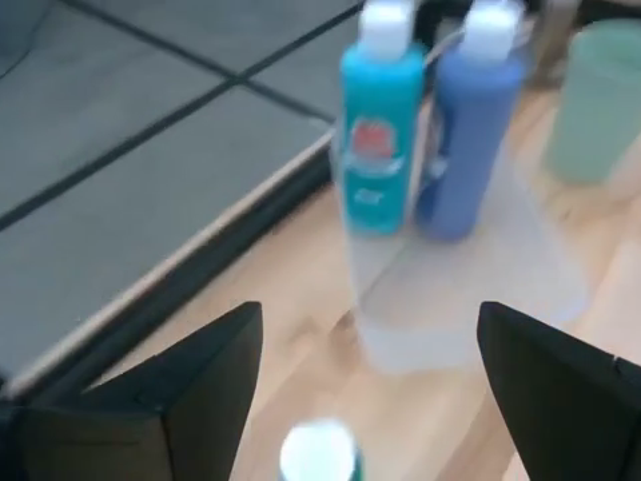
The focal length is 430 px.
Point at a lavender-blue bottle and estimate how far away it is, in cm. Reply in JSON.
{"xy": [484, 68], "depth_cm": 24.5}
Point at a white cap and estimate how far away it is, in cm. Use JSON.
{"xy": [391, 22], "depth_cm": 22.8}
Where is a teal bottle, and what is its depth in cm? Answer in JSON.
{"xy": [382, 60], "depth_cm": 24.6}
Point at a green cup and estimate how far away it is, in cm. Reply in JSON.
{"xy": [634, 58], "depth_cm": 34.1}
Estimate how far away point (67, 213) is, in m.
1.569
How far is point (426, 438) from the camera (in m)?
0.252
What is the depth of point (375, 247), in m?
0.339
